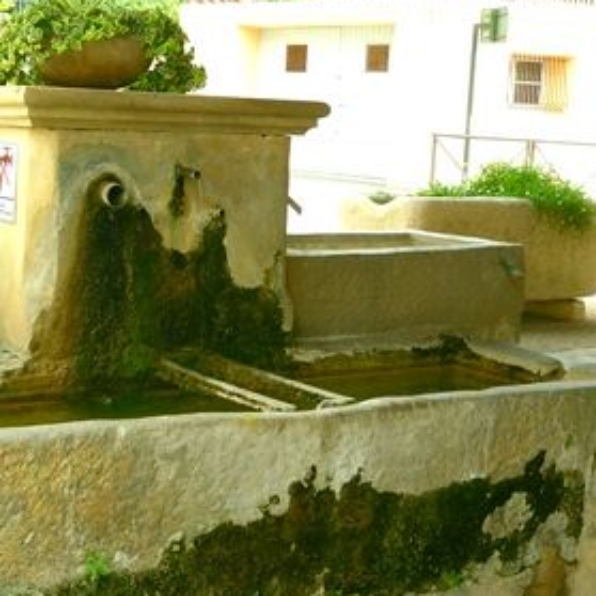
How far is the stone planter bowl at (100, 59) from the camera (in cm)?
403.5
